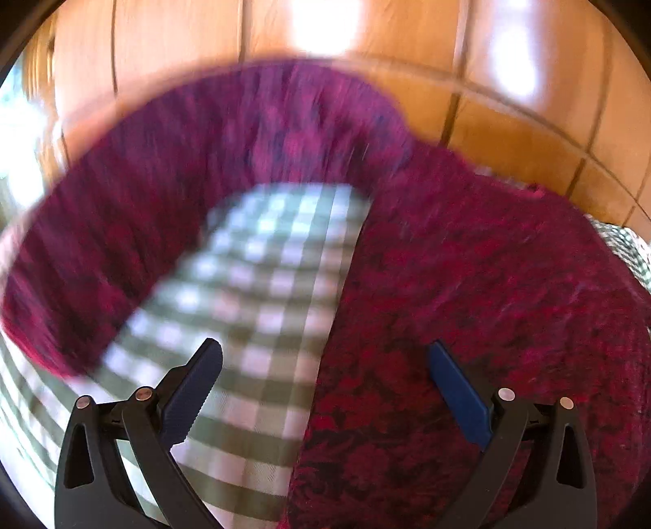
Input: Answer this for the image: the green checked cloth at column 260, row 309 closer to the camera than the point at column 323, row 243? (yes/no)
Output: yes
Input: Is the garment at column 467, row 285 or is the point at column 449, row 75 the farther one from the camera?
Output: point at column 449, row 75
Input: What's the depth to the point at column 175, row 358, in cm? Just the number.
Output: 11.8
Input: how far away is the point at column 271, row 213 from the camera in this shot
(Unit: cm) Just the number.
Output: 21.4
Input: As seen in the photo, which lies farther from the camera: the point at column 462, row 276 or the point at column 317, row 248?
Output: point at column 317, row 248
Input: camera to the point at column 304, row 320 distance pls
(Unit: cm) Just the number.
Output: 14.7
